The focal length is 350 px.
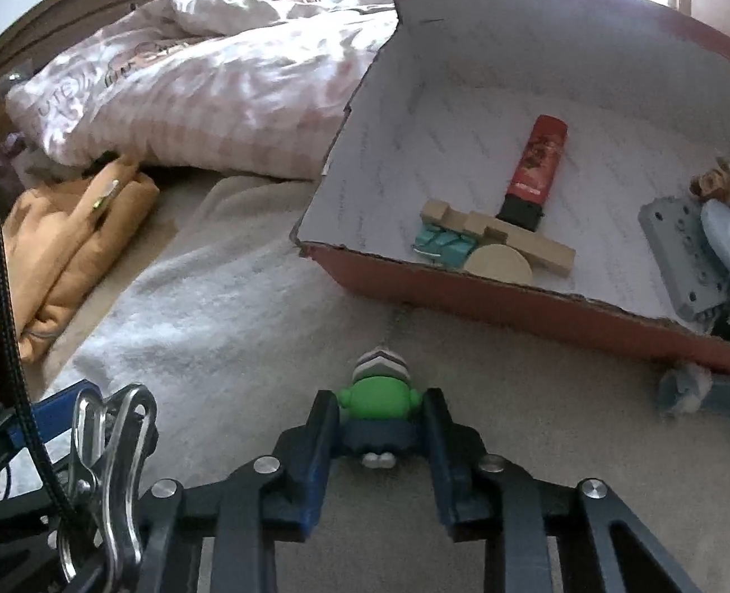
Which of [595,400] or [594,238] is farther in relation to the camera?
[594,238]

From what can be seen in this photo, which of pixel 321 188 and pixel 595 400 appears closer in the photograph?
pixel 595 400

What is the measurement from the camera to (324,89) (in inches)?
8.84

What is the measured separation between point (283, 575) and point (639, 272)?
19.8 cm

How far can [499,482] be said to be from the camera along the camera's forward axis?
0.222 feet

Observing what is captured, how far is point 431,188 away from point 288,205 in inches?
4.33

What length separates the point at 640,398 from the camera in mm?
103

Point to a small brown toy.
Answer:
(717, 185)

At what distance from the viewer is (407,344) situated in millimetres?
144

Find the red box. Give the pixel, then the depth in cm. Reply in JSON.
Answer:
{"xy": [493, 299], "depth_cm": 11.6}

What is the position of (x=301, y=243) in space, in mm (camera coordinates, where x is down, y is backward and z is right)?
(-21, -134, -25)

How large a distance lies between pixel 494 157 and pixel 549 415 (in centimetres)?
13.7

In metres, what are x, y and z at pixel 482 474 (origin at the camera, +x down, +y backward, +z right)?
(0.043, -0.071, 0.028)

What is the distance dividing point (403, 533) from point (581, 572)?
64 mm

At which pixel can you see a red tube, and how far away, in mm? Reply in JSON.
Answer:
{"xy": [535, 165], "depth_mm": 150}

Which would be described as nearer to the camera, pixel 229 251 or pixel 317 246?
pixel 317 246

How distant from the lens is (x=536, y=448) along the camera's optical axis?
10.4 cm

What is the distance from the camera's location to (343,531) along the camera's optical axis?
0.098 m

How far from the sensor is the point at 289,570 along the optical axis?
0.293ft

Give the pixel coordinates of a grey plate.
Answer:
[683,249]

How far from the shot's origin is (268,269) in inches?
7.77
